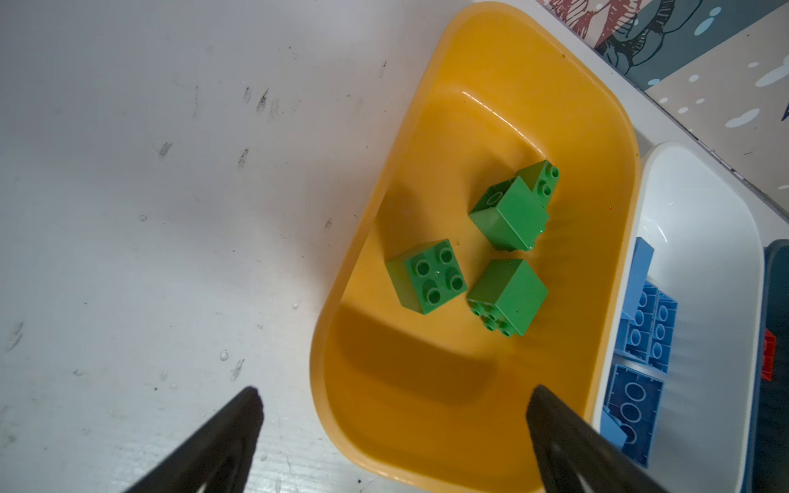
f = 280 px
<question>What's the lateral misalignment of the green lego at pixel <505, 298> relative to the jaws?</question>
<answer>Right 7.6 cm.</answer>
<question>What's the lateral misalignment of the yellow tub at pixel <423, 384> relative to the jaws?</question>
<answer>Right 2.3 cm.</answer>
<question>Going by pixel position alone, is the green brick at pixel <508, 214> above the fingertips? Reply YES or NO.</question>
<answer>YES.</answer>
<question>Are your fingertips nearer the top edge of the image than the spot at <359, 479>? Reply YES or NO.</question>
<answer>YES.</answer>
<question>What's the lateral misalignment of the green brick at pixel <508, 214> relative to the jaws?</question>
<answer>Right 8.1 cm.</answer>
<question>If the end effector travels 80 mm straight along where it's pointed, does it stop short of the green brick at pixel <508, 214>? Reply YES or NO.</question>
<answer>YES.</answer>
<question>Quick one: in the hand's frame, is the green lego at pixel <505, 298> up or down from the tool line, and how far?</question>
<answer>Down 2.7 cm.</answer>
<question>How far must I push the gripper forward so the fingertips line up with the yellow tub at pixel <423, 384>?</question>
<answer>6.9 cm.</answer>
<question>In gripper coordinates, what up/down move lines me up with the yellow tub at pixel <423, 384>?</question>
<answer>Down 8.3 cm.</answer>
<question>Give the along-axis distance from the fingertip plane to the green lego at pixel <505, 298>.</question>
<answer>8.6 cm.</answer>
